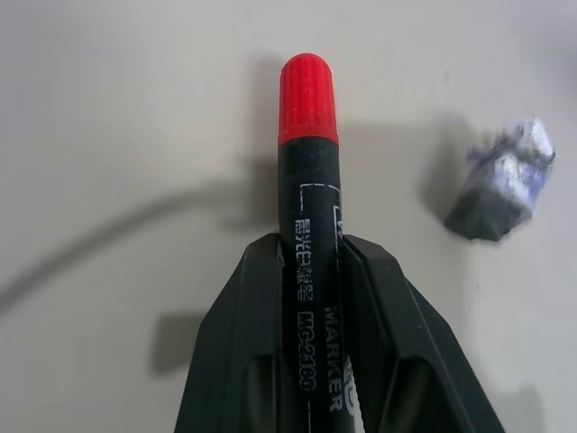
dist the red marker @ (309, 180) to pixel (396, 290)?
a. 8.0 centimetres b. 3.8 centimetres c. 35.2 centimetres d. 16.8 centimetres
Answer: b. 3.8 centimetres
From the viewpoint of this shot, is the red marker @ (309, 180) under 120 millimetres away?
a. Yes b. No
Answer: a. Yes
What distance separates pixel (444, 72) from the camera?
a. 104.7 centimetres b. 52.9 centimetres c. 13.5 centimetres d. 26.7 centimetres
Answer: c. 13.5 centimetres
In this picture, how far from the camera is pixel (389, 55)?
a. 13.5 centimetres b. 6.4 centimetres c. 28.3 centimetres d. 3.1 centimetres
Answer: a. 13.5 centimetres
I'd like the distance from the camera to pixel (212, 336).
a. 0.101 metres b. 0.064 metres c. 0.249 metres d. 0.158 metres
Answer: b. 0.064 metres
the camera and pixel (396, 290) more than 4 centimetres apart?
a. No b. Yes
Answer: b. Yes
